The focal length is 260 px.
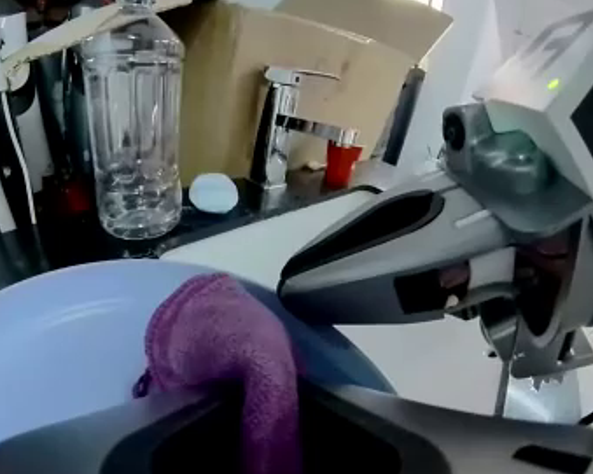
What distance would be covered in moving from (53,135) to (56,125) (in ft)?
0.29

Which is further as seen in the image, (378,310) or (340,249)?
(340,249)

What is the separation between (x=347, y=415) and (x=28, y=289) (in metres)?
0.18

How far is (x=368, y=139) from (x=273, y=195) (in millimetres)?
384

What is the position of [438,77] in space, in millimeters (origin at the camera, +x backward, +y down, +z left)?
(-1364, -934, -846)

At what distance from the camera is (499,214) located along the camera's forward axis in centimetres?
8.4

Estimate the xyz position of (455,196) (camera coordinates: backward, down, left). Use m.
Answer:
(-0.113, -0.019, -0.073)

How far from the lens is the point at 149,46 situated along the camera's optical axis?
158 mm

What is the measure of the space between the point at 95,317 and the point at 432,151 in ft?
4.54

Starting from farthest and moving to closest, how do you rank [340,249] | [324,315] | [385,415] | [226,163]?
[226,163] → [340,249] → [324,315] → [385,415]

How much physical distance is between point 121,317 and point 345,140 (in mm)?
287

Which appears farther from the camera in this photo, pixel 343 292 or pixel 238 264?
pixel 238 264

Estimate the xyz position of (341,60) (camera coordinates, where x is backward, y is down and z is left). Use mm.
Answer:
(-421, -311, -85)

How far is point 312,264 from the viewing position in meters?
0.13

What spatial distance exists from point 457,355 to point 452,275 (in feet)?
0.58

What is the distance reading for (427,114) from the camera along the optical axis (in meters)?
1.48

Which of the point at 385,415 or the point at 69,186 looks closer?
the point at 385,415

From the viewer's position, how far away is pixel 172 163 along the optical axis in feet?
0.74

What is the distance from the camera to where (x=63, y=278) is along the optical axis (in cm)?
12.4

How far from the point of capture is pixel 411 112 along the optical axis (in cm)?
155.7

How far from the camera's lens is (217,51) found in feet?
0.98

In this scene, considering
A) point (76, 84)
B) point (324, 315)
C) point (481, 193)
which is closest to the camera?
point (481, 193)

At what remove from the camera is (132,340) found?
13.5 cm
